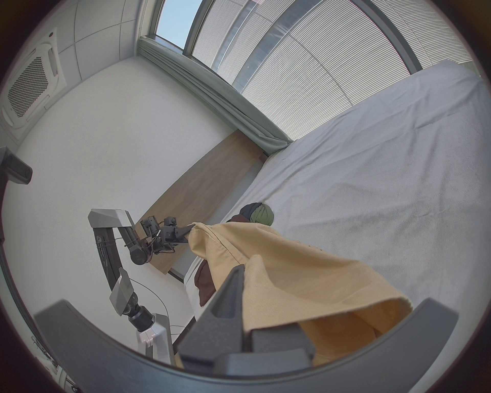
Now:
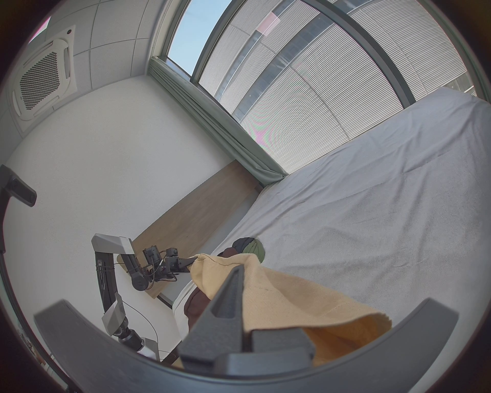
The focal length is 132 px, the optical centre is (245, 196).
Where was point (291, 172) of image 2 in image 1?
[296, 138]
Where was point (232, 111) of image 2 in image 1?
[231, 82]
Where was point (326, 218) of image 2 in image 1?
[338, 175]
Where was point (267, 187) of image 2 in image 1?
[272, 155]
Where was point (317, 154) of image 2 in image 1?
[323, 119]
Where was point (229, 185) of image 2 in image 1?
[233, 155]
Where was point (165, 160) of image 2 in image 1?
[165, 135]
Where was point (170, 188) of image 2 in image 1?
[173, 163]
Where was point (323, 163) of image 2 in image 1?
[330, 126]
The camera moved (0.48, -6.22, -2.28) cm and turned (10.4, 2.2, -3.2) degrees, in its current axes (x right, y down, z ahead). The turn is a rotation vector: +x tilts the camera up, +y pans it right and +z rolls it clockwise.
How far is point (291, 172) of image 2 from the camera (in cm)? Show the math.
In image 1: (296, 138)
Lens distortion: small
Corrected for the turn = (296, 138) rotated by (-10.4, -2.2, 3.2) degrees = (290, 168)
Shift in y = 168 - 172 = -4 px, too small to triangulate
Depth ≈ 133.7 cm
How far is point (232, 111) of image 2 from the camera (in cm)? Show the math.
In image 1: (231, 82)
Lens distortion: too large to triangulate
Depth ≈ 129.8 cm
